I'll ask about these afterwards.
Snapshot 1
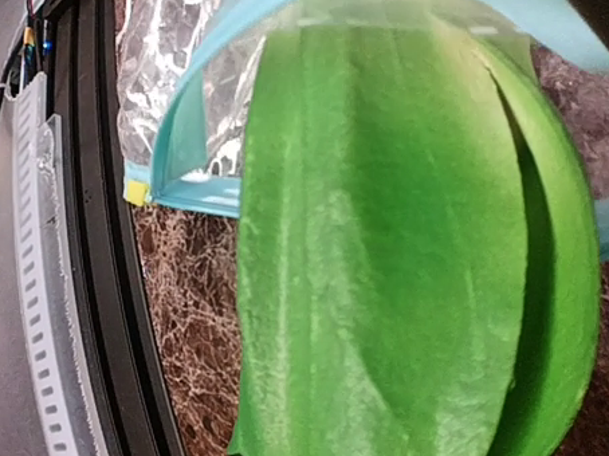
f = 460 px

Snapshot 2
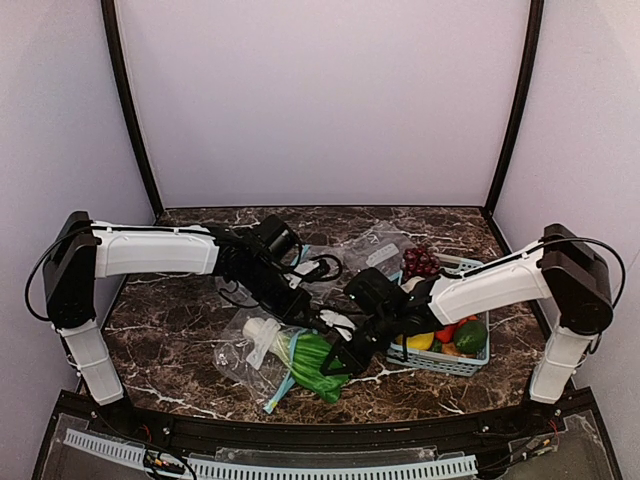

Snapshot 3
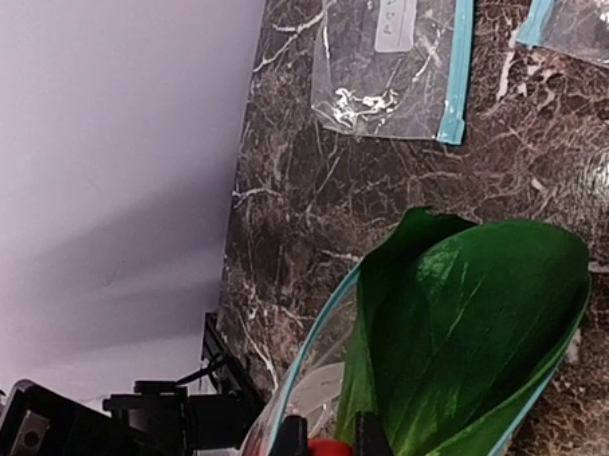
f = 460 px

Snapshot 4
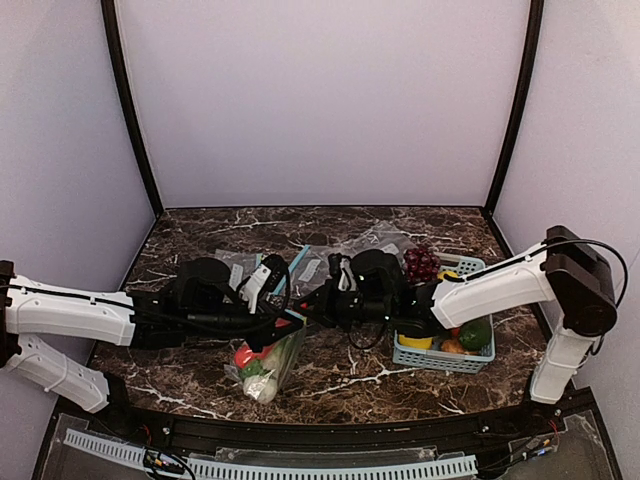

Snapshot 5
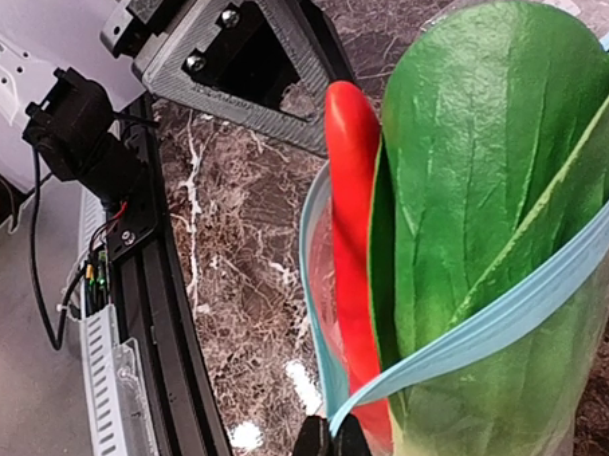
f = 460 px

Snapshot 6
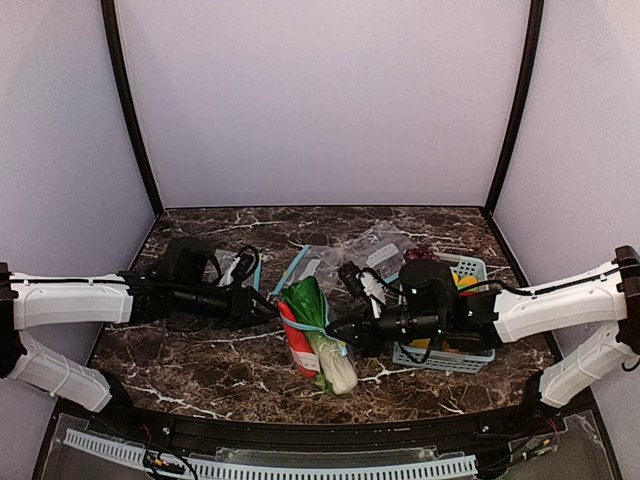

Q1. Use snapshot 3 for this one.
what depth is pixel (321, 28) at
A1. 38.9 cm

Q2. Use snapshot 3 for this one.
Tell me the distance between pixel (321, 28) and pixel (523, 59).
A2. 23.5 cm

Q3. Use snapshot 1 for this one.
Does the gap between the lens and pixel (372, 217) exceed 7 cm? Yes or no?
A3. No

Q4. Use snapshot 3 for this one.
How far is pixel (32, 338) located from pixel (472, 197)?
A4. 60.6 cm

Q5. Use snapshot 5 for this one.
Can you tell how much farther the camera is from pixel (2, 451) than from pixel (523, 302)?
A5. 27.4 cm

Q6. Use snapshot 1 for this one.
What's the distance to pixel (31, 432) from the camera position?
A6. 24.1 cm

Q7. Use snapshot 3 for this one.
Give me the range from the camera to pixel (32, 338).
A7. 56.3 cm

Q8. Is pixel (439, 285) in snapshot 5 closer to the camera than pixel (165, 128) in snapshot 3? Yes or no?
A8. Yes

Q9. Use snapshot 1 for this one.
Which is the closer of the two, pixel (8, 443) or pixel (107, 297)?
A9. Pixel (107, 297)

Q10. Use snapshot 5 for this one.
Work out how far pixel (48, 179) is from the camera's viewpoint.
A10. 64.8 cm

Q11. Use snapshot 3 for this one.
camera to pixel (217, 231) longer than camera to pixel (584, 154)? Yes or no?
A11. Yes

